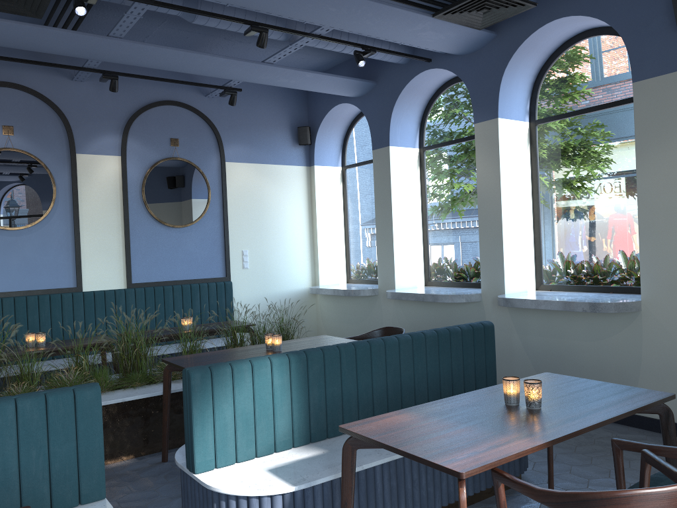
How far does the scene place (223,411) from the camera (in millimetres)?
2880

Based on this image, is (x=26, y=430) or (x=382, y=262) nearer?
(x=26, y=430)

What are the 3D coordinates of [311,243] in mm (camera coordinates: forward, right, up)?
(8263, -387, 154)

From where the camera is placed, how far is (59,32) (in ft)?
16.4

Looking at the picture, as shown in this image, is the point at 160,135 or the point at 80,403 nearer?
the point at 80,403

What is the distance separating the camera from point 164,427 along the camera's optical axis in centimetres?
427

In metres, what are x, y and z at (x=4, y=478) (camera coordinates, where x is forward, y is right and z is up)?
(2.33, -1.33, -0.89)

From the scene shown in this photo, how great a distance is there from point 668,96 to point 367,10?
7.80ft

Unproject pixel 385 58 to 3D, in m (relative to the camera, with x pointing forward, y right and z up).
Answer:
(6.36, 0.51, 2.12)

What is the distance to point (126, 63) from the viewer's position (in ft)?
18.6

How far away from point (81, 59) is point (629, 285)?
6.10 metres

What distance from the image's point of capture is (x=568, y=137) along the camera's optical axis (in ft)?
18.2

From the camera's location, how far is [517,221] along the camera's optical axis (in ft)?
18.8

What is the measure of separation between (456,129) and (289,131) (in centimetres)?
248

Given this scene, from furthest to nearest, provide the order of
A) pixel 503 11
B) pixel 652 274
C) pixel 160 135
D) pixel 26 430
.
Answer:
pixel 160 135, pixel 503 11, pixel 652 274, pixel 26 430

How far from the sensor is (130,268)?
6.79 metres

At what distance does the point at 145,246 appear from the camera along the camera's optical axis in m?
6.91

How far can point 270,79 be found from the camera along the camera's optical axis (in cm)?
642

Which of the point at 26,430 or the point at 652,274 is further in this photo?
the point at 652,274

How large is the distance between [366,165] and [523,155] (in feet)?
8.78

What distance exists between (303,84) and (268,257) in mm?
2378

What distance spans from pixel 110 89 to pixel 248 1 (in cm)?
250

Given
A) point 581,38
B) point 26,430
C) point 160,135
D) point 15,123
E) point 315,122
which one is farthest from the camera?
point 315,122
